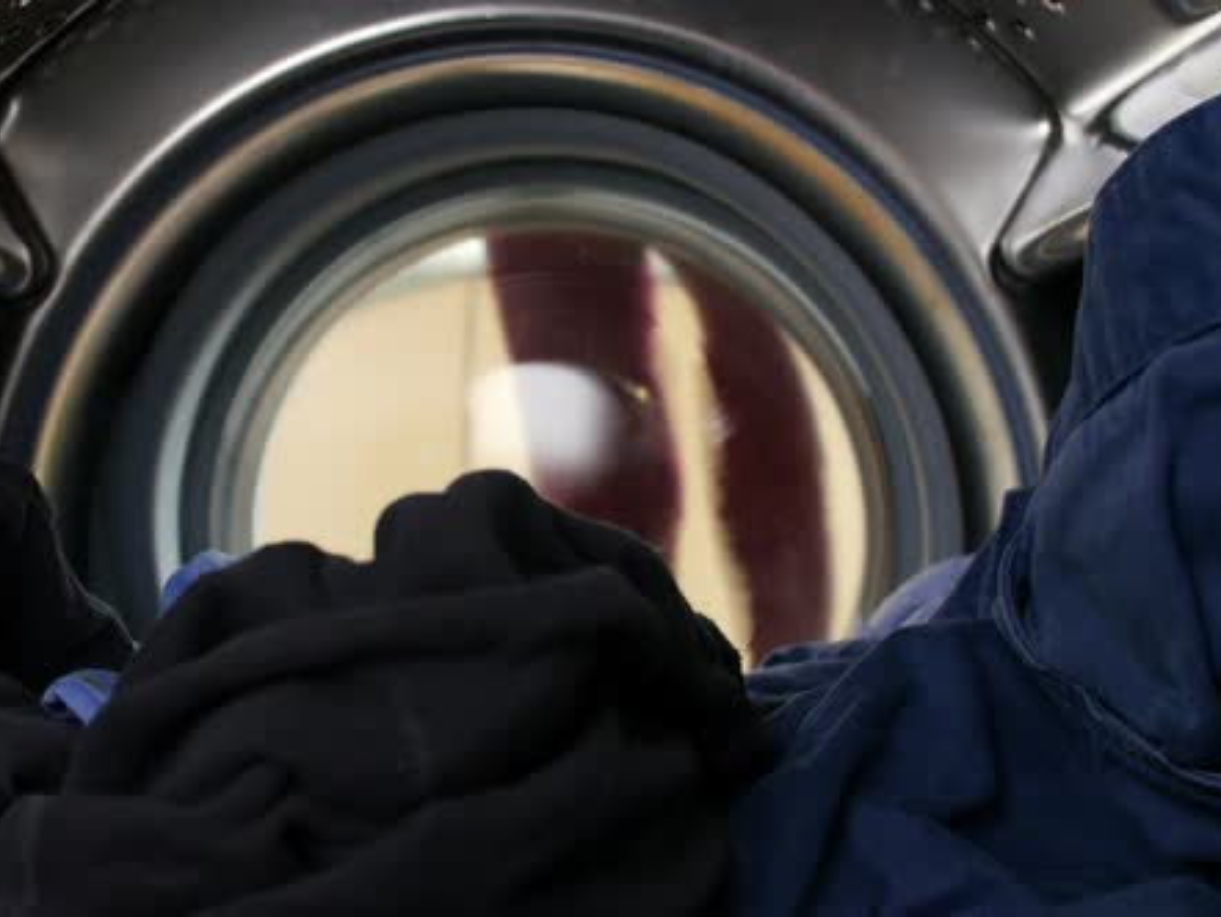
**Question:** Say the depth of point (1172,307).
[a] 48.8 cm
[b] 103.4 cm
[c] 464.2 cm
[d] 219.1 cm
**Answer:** [a]

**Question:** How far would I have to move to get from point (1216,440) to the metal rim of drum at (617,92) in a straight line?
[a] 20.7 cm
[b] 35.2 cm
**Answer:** [b]

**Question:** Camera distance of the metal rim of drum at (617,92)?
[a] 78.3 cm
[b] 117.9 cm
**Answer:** [a]

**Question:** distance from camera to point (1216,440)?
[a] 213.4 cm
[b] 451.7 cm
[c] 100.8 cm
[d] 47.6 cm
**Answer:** [d]

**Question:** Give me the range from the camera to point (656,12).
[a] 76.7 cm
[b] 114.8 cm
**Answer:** [a]

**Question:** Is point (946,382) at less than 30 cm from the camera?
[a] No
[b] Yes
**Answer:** [a]

